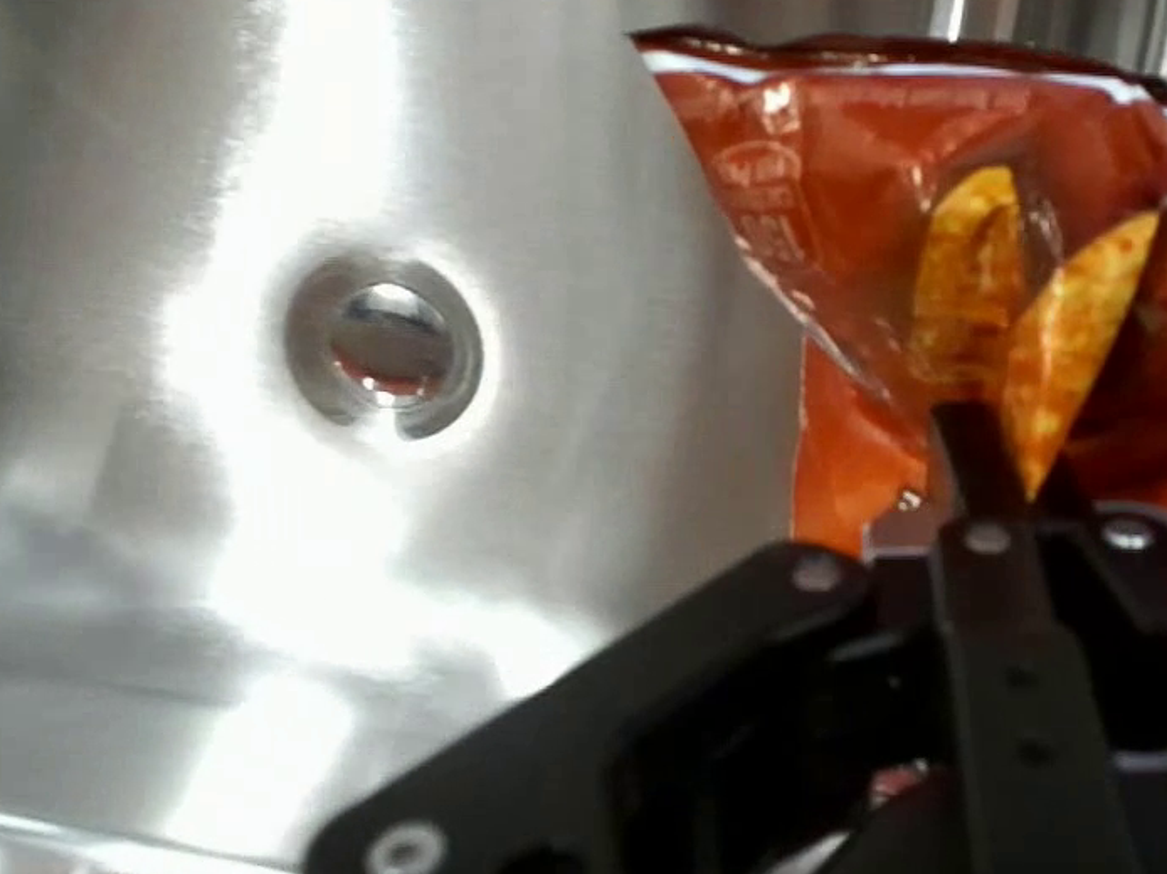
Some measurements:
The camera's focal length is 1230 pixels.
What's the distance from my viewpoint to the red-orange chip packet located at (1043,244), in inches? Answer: It's about 6.0 in away.
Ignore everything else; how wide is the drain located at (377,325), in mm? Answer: It's about 56 mm across.
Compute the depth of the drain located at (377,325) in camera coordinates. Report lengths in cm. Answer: It's 34.5 cm away.
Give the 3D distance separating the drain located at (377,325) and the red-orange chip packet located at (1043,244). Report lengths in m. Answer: Around 0.239 m.
